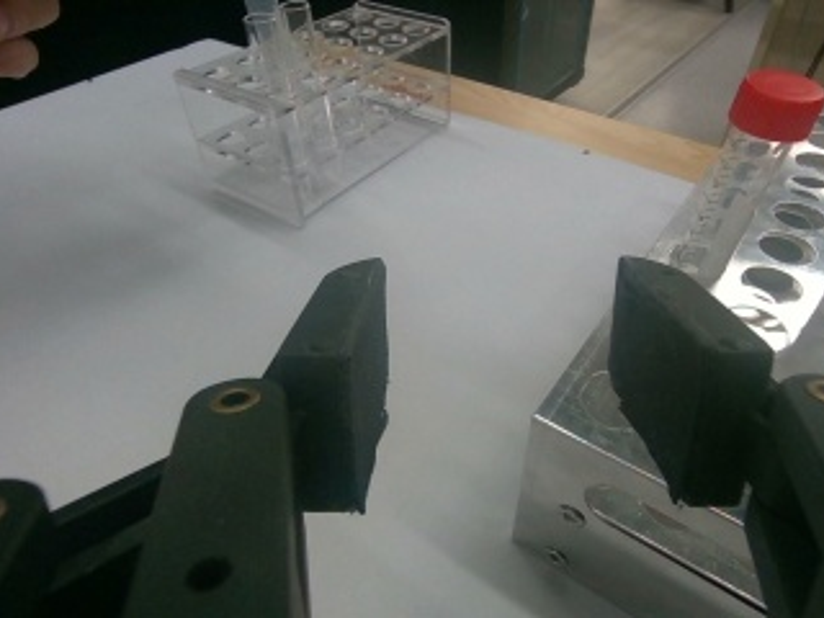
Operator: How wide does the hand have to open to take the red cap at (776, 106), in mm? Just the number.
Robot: 20
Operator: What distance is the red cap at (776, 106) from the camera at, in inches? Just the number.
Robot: 5.5
